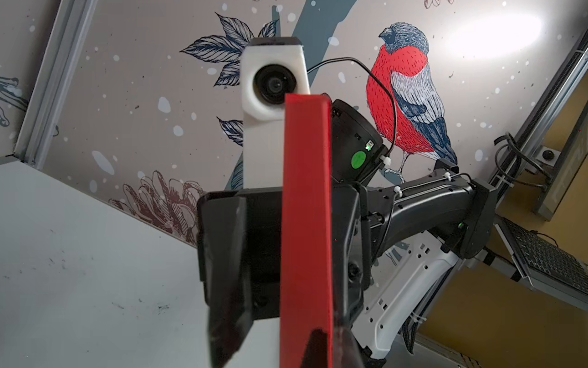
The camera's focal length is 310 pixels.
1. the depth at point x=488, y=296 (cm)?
84.7 cm
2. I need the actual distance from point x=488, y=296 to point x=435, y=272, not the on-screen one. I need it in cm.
57.8 cm
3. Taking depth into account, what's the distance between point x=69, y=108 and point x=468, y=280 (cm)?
110.9 cm
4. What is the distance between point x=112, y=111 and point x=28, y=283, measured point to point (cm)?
39.3 cm
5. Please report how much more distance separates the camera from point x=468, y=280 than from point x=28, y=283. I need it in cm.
32.2 cm
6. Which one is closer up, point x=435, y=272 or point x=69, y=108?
point x=435, y=272
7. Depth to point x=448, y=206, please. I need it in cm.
37.1 cm
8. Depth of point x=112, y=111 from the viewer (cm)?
77.6 cm
